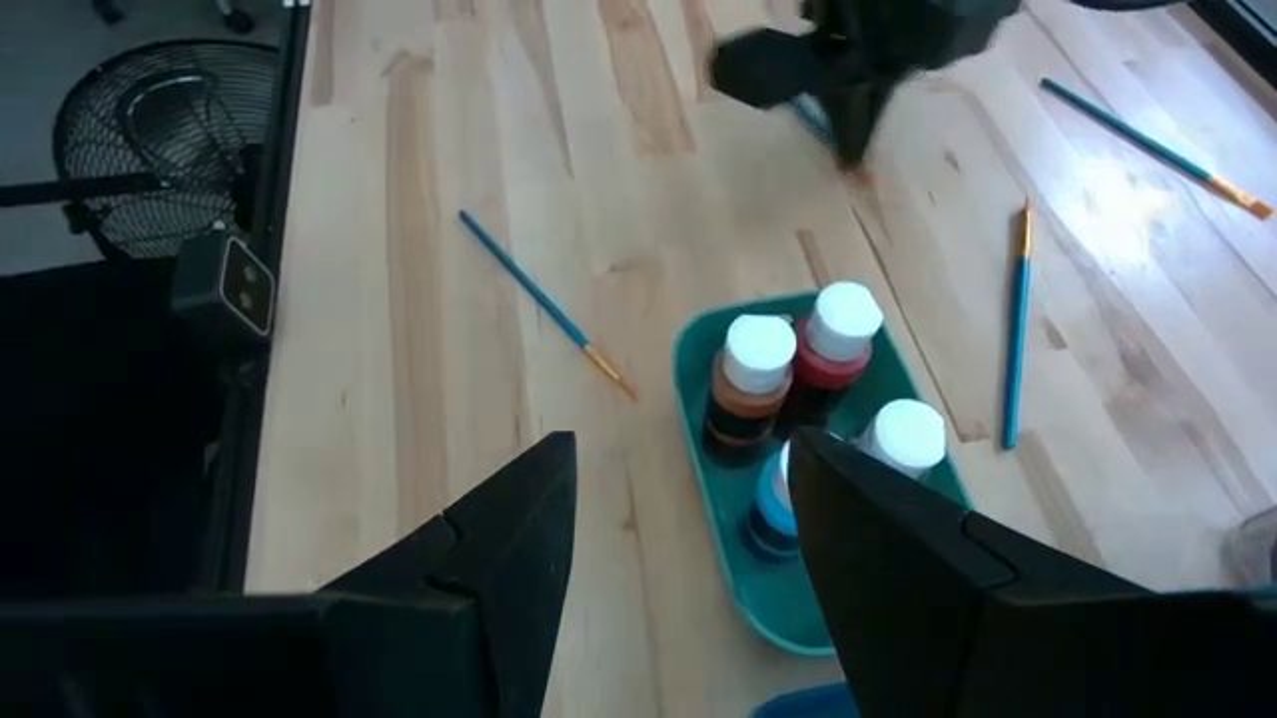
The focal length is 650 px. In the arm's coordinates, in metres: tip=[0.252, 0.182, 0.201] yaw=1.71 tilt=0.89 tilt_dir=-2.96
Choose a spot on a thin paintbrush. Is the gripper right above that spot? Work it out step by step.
Thin paintbrush: pixel (565, 322)
Going straight down, the gripper lands at: (687, 633)
Offset right in the image ≈ -0.064 m
Offset up in the image ≈ 0.164 m
Image right, in the arm's axes = (cos(yaw), sin(yaw)) = (cos(1.71), sin(1.71)) = (-0.139, 0.990)
Image up, in the arm's axes = (-sin(yaw), cos(yaw)) = (-0.990, -0.139)
Move = offset right × image right + offset up × image up = -0.064 × (-0.139, 0.990) + 0.164 × (-0.990, -0.139) = (-0.153, -0.086) m
New position = tip + move = (0.252, 0.182) + (-0.153, -0.086) = (0.099, 0.096) m
Length of the move = √((-0.153)² + (-0.086)²) = 0.176 m
Lined up (within 0.02 m)? 0.176 ≥ 0.02, so no
